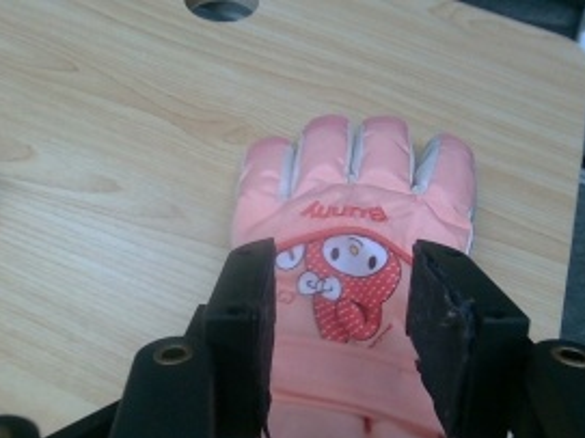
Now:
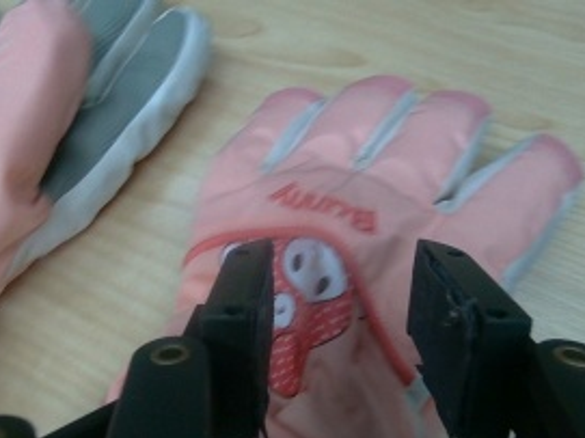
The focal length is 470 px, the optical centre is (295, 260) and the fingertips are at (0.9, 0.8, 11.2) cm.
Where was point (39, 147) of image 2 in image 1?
out of view
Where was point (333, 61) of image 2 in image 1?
[90, 186]
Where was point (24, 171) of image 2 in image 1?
out of view
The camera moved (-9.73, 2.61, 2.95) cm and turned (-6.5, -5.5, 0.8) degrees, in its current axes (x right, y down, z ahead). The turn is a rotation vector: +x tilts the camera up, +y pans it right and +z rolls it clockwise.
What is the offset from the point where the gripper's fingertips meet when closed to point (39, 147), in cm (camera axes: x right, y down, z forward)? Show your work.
Same point in image 1: out of view, so can't triangulate
Estimated depth ~ 14.6 cm
Right of the camera = (x - centre x) * depth / focal length = (39 - 295) * 14.6 / 470 = -8.0 cm
Down from the camera = (y - centre y) * depth / focal length = (147 - 260) * 14.6 / 470 = -3.5 cm
Offset = (right, down, depth) - fingertips = (-8.0, -3.5, 14.6) - (0.9, 0.8, 11.2) = (-8.9, -4.3, 3.4) cm
Would closing now pinch that exact spot? no
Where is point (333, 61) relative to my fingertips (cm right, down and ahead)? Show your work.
Same point in image 1: (90, 186)
Lens distortion: small
Without the rotation = (90, 186) rotated by (6.5, 5.5, -0.8) degrees = (136, 136)
Shift in x = 136 - 333 = -197 px
Pixels from centre = 136 - 295 = -159 px
Depth = (focal length * move right - pixels from centre * move ahead) / shift = (470 * (-9.73) - (-159) * 2.95) / (-197) = (-4573.1 - (-469.05)) / (-197) = -4104.05 / (-197) = 20.8 cm
Right of the camera = (x - centre x) * depth / focal length = (333 - 295) * 20.8 / 470 = 1.7 cm
Down from the camera = (y - centre y) * depth / focal length = (61 - 260) * 20.8 / 470 = -8.8 cm
Offset = (right, down, depth) - fingertips = (1.7, -8.8, 20.8) - (0.9, 0.8, 11.2) = (0.8, -9.6, 9.6) cm
Would closing now pinch that exact spot? no
